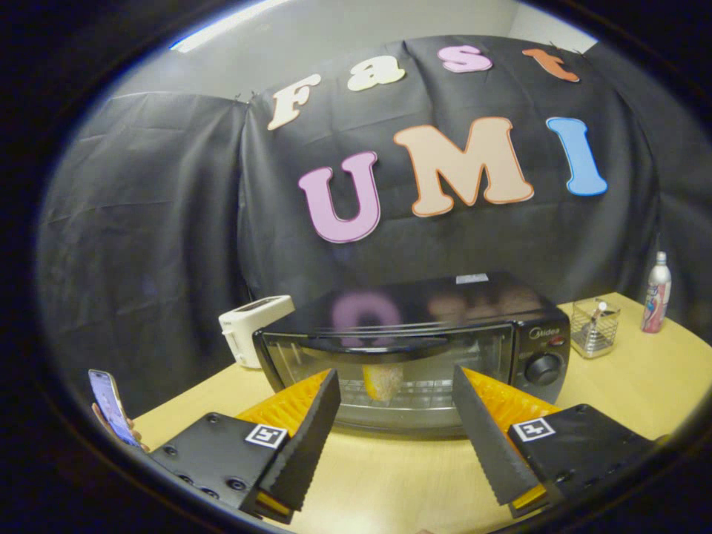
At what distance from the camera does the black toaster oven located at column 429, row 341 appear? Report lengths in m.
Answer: 0.190 meters
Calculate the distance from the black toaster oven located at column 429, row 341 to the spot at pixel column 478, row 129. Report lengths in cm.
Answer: 70.2 centimeters
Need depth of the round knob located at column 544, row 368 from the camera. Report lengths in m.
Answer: 0.145 meters
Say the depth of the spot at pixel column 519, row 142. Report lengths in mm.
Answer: 494 millimeters
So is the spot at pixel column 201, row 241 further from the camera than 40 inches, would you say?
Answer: No
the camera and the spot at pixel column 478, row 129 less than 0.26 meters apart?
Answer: No
